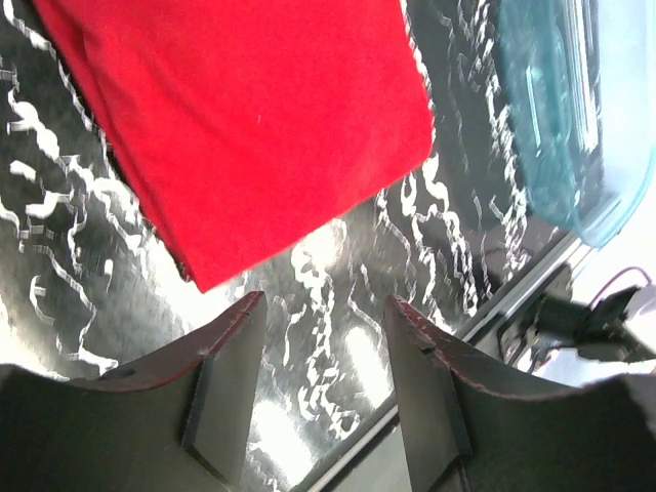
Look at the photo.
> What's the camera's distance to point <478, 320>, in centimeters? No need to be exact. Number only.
50
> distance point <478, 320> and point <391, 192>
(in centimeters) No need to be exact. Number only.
23
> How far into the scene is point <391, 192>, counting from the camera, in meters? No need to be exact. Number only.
0.38
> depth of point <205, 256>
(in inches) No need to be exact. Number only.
10
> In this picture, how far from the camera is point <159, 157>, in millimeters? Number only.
234
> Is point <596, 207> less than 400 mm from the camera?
No
